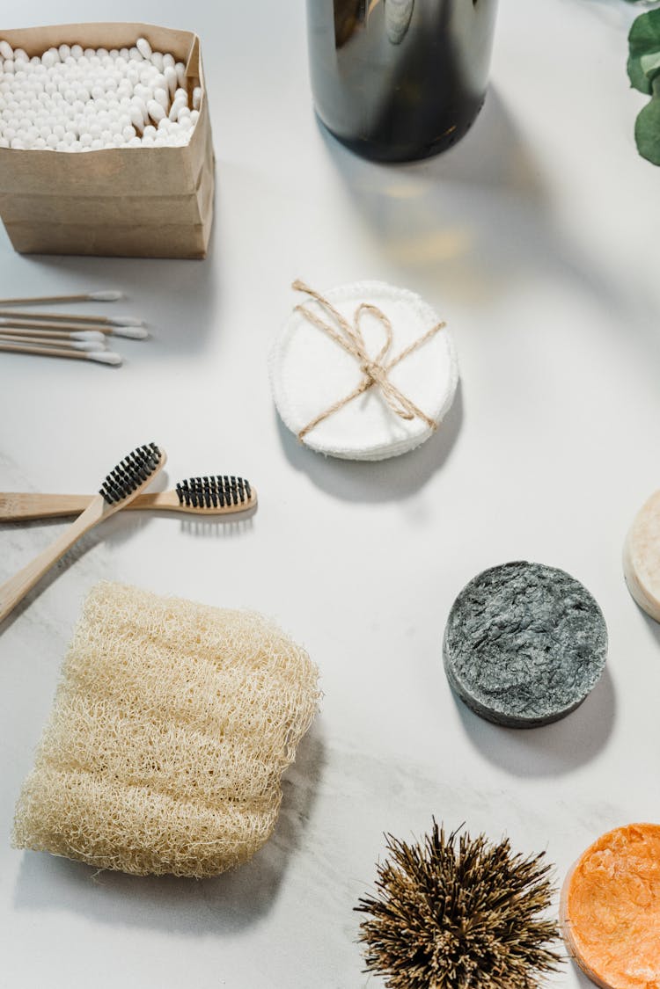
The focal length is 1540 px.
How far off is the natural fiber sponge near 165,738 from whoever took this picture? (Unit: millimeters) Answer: 559
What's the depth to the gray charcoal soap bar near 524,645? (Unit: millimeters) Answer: 579
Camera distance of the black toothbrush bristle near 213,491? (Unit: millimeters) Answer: 616
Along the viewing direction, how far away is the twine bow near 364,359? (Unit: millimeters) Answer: 627
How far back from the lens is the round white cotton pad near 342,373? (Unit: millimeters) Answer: 633
